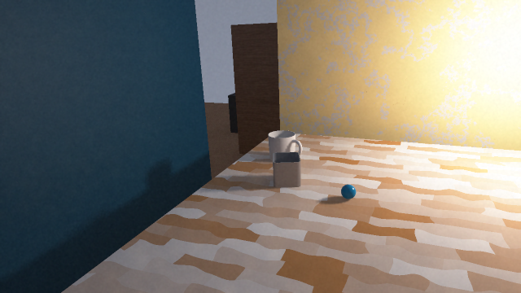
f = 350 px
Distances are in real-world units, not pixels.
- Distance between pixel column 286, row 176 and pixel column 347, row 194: 6 inches
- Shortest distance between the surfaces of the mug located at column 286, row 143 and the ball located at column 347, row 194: 9 inches
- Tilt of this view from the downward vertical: 72°
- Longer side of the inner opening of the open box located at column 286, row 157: 3 inches
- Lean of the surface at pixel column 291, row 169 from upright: 0°
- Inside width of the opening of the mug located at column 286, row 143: 3 inches
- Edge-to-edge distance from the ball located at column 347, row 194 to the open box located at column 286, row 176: 4 inches
